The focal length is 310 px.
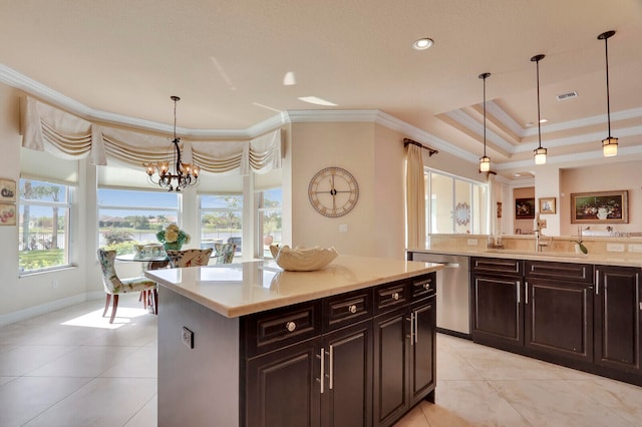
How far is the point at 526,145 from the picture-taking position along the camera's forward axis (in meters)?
6.84

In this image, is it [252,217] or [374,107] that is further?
[252,217]

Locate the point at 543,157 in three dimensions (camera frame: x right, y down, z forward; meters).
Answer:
(2.28, -0.57, 3.13)

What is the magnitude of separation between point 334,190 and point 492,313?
7.85 feet

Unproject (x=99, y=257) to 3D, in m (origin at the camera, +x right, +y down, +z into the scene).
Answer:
(-2.66, 0.53, 3.68)

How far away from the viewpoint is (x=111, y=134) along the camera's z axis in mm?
4648

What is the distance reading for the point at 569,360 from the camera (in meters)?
2.70

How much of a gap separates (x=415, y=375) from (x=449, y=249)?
209 centimetres

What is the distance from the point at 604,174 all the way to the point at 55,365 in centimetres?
987

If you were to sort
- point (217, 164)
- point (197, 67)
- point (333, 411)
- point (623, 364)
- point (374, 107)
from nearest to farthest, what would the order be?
point (333, 411), point (623, 364), point (197, 67), point (374, 107), point (217, 164)

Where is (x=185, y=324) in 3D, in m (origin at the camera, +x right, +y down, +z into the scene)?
(-0.67, 0.55, 1.52)

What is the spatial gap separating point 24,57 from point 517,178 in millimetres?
10965

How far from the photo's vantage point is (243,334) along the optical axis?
3.85 feet

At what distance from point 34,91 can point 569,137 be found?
883cm

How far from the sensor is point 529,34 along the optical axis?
2.58 meters

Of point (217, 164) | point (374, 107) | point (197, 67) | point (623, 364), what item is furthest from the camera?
point (217, 164)

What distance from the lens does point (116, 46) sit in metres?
2.79

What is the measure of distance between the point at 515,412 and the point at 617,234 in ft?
18.8

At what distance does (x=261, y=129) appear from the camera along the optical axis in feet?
16.7

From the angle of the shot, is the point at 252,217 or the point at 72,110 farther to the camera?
the point at 252,217

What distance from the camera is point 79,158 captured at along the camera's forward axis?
434 cm

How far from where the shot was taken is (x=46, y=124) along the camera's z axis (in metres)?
3.84

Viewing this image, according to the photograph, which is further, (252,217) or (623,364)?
(252,217)
